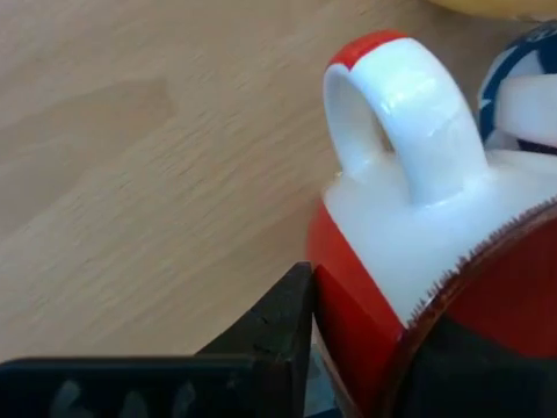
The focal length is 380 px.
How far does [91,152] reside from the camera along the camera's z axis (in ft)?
0.441

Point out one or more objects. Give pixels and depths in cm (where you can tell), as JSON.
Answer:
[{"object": "red mug", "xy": [482, 289]}, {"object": "wooden board", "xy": [99, 151], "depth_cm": 13.5}]

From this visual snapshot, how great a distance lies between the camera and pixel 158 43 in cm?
12.7

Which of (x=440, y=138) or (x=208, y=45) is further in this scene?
(x=208, y=45)

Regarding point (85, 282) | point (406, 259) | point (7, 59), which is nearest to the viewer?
point (406, 259)

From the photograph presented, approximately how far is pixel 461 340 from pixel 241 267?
0.110m

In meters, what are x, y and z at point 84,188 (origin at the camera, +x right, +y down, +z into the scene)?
(-0.069, -0.007, 0.138)

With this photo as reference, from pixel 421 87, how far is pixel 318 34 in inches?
3.06

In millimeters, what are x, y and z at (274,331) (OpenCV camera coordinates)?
(-1, 21, 65)

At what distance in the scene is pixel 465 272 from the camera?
0.062 metres

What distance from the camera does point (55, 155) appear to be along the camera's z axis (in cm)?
13.2

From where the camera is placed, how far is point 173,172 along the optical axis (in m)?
0.143

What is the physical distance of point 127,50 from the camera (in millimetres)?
126

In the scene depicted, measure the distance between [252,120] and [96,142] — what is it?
5.5 centimetres

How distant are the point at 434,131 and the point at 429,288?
30 millimetres

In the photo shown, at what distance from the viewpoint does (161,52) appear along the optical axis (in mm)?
128

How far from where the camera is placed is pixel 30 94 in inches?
4.90

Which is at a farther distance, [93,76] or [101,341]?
[101,341]
